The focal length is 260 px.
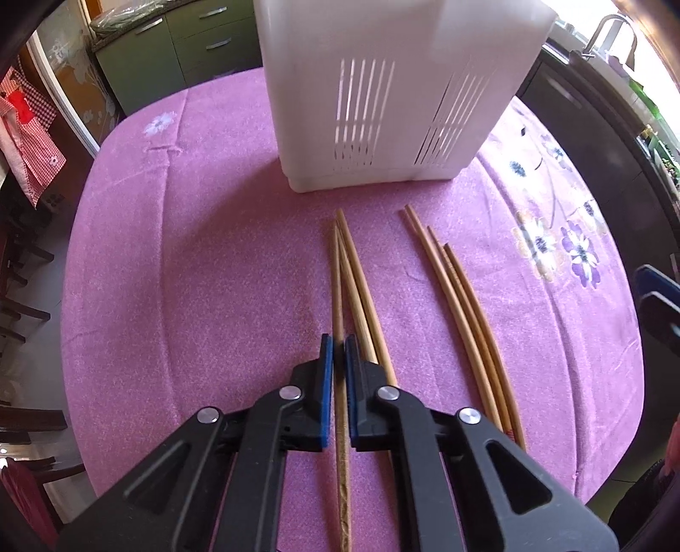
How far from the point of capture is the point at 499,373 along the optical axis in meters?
0.13

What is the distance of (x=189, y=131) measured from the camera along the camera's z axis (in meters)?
0.19

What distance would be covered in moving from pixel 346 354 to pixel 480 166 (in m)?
0.20

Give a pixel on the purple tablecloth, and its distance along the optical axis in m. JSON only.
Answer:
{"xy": [191, 276], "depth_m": 0.144}

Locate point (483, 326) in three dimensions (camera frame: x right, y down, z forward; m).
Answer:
(0.089, 0.029, 0.139)

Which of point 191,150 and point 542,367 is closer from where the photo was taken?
point 542,367

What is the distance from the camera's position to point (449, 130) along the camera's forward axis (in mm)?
124

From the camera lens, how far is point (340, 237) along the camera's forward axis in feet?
0.52

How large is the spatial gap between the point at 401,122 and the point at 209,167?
14.4 cm

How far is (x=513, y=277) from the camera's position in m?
0.16

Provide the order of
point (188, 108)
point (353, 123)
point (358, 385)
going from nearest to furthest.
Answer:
1. point (358, 385)
2. point (353, 123)
3. point (188, 108)

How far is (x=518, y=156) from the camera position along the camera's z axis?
0.661 feet

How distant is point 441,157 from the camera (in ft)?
0.49

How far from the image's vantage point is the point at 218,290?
0.14m

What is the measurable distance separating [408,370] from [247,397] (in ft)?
0.29

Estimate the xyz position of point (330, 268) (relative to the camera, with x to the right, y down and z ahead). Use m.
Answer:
(-0.003, -0.006, 0.150)

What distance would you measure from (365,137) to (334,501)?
0.663 feet

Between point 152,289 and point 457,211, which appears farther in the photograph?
point 457,211
